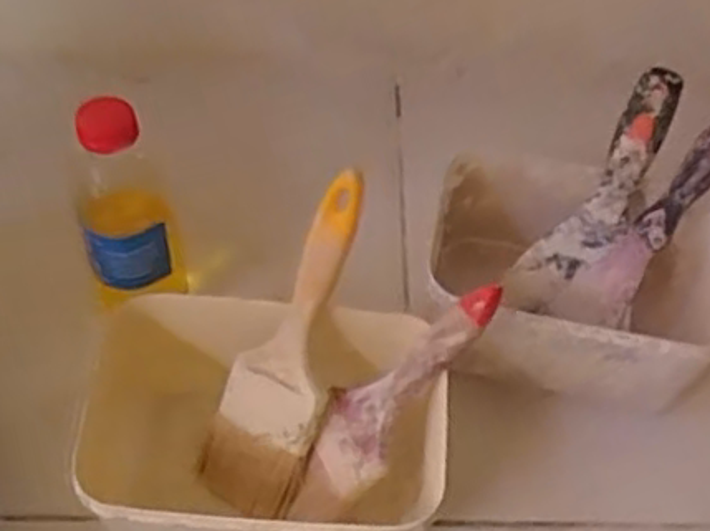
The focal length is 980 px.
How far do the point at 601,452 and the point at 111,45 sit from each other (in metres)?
0.50

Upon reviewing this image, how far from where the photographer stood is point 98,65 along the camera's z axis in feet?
2.70

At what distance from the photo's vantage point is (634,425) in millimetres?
632

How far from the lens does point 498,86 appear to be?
0.82m

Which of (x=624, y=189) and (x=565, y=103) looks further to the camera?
(x=565, y=103)

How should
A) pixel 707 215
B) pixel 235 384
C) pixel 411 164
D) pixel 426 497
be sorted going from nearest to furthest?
pixel 426 497
pixel 235 384
pixel 707 215
pixel 411 164

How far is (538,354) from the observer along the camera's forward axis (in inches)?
23.90

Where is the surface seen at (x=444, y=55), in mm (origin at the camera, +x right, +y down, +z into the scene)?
(77, -179, 839)

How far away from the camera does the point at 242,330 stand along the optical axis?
1.929 feet

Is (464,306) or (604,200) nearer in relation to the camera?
(464,306)

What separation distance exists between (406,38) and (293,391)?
1.258 ft

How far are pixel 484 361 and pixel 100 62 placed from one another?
418 mm

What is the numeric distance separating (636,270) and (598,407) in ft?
0.31

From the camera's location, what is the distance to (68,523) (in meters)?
0.58

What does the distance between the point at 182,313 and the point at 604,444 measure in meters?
0.28

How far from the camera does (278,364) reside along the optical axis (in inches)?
22.45

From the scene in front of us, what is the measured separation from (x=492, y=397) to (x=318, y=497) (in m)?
0.14

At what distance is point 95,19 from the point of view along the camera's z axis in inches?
30.54

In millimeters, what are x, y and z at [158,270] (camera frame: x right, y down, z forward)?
(-119, 3, 598)

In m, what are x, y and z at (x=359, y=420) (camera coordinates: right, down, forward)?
(0.003, 0.091, 0.570)

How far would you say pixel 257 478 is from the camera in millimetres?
582

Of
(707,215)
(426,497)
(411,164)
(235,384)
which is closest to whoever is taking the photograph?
(426,497)
